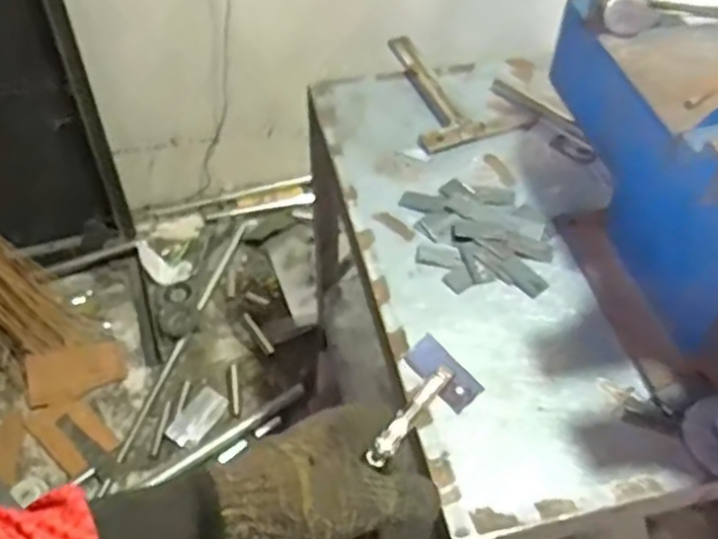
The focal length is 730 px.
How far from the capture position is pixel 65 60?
109.7 centimetres

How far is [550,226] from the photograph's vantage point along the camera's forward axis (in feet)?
2.45

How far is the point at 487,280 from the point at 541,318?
0.06 metres

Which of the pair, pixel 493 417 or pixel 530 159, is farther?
pixel 530 159

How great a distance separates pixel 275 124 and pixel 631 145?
882 millimetres

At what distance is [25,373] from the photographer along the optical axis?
1.17 metres

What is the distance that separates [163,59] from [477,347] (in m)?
0.87

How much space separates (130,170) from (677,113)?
1065 millimetres

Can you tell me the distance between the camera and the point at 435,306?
2.245 ft

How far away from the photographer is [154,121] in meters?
1.35

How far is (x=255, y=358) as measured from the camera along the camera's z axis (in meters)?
1.24

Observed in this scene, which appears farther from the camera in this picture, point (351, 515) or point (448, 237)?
point (448, 237)

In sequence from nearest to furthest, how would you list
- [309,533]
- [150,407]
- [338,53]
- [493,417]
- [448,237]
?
[309,533], [493,417], [448,237], [150,407], [338,53]

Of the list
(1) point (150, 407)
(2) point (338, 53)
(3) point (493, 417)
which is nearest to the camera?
(3) point (493, 417)

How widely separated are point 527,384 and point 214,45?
35.39 inches

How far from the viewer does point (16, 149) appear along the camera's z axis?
1168 mm

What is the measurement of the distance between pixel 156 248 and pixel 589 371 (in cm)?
95.6

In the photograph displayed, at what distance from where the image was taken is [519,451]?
58.9 cm

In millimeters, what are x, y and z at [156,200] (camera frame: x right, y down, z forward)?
(-403, -137, 1459)

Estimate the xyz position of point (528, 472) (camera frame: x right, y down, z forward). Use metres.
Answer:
(0.135, 0.162, 0.575)

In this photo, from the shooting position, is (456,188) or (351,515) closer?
(351,515)

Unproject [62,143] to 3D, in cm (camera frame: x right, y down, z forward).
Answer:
(-48.1, -20.5, 119.4)

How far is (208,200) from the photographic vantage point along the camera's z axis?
1473 mm
